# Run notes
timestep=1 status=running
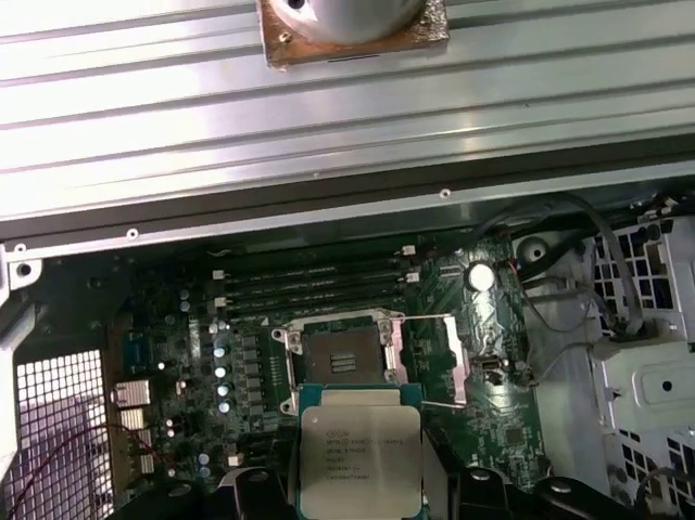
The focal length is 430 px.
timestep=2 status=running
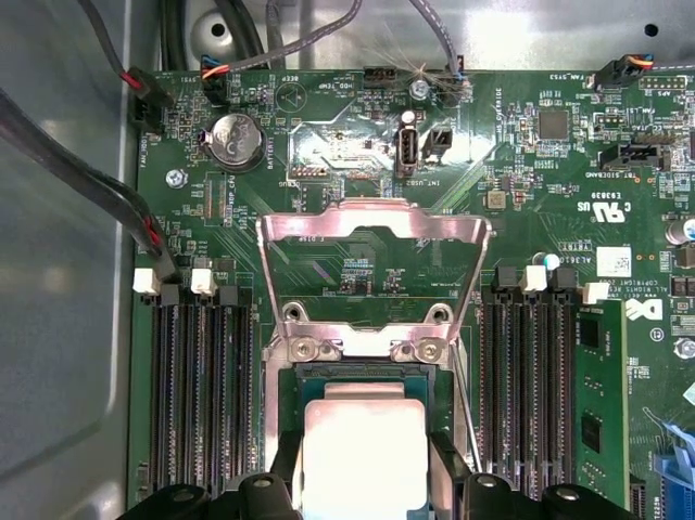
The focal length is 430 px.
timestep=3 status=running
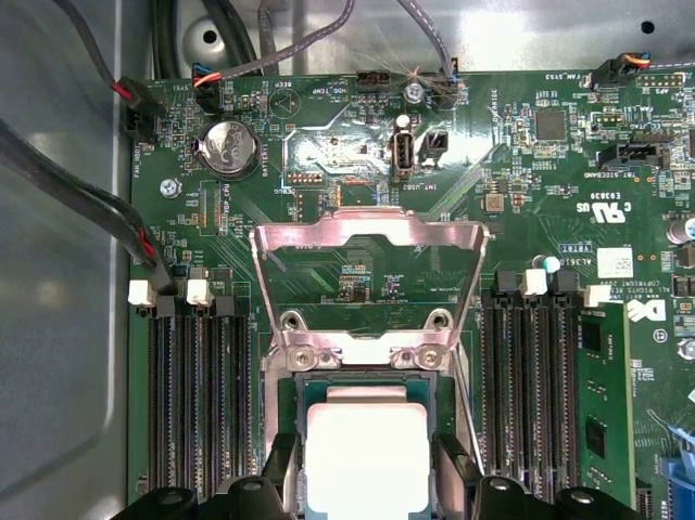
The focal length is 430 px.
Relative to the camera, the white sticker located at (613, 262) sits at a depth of 16.0 cm.
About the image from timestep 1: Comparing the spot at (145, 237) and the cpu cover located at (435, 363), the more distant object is the cpu cover located at (435, 363).
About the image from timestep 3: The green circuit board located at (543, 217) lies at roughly 16.2 cm from the camera.
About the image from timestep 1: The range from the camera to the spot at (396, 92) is 37.0 cm.
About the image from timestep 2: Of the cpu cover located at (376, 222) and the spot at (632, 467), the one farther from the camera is the spot at (632, 467).
